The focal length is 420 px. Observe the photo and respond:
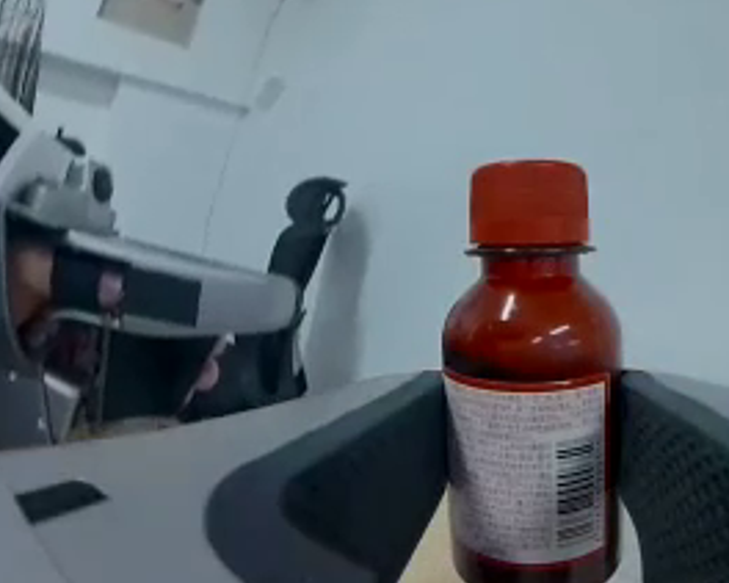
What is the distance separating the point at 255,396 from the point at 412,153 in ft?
2.95

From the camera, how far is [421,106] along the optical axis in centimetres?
132.9

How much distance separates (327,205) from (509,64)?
2.497 feet

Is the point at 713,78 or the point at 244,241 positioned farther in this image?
the point at 244,241

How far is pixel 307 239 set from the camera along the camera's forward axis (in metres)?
1.37

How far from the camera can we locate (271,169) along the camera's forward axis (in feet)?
6.75

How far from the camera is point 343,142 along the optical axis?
1.67 m

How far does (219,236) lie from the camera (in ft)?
7.37

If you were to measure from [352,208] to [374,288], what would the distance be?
0.32 metres

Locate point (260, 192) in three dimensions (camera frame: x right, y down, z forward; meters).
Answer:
(-0.513, -0.456, 2.097)

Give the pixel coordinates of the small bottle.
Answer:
(531, 393)

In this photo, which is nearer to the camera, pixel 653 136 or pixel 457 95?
pixel 653 136

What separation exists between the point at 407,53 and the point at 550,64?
2.030ft

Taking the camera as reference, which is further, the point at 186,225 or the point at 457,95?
the point at 186,225

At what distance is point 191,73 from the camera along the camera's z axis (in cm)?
194.3

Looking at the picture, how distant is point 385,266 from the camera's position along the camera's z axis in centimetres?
151.0

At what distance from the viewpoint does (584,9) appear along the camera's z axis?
0.84m

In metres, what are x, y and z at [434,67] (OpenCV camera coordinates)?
(0.197, -0.744, 1.275)
